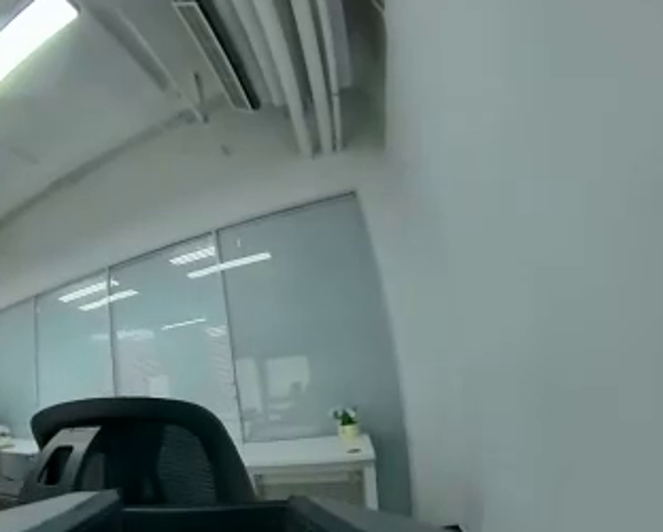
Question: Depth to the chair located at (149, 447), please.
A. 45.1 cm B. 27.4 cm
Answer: B

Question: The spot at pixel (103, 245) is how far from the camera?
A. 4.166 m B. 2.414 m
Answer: B

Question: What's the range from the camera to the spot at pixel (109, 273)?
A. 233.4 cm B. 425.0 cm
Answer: A

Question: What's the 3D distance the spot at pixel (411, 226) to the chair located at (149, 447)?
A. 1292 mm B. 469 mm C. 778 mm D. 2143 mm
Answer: D

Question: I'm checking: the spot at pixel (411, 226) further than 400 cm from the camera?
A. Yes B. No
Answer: B

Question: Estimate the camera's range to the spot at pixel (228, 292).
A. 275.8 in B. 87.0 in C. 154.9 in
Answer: B

